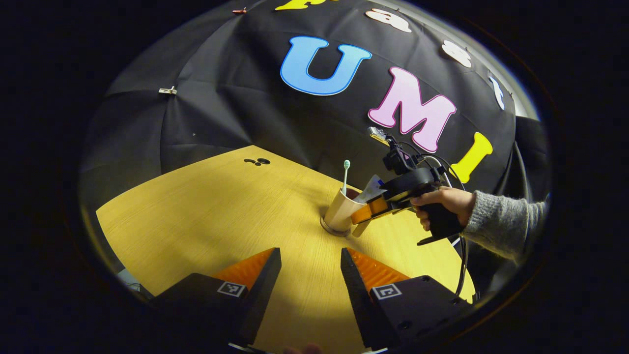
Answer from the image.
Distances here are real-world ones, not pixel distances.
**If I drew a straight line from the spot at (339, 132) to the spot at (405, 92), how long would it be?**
338 mm.

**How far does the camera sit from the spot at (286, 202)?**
414 mm.

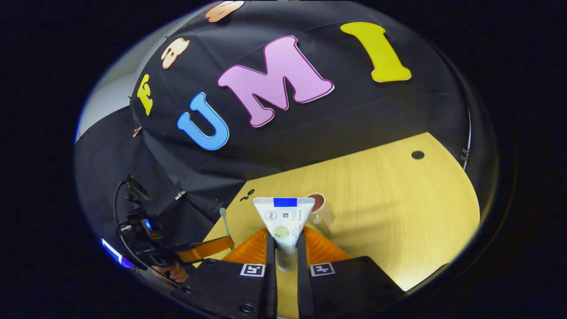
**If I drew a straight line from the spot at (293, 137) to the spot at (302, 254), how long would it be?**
524 mm.

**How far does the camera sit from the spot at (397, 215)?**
240 mm.

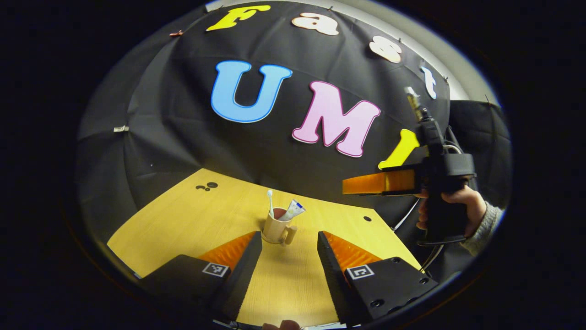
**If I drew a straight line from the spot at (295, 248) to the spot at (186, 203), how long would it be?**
431 mm.

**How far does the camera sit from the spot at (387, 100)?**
523 mm.

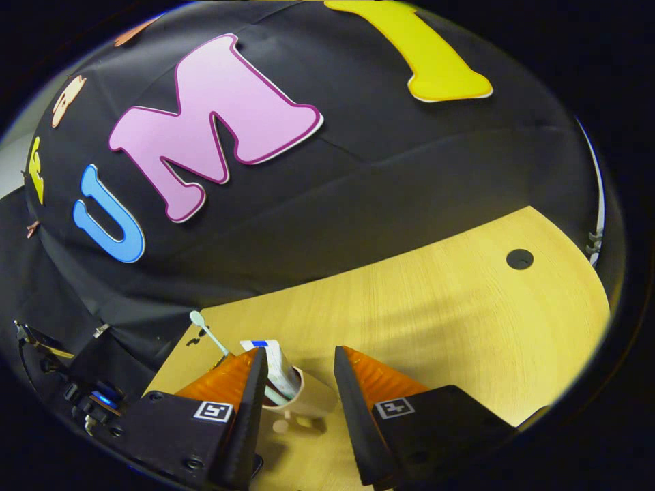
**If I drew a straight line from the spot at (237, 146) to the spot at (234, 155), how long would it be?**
16 mm.

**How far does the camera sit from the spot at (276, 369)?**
188 mm.

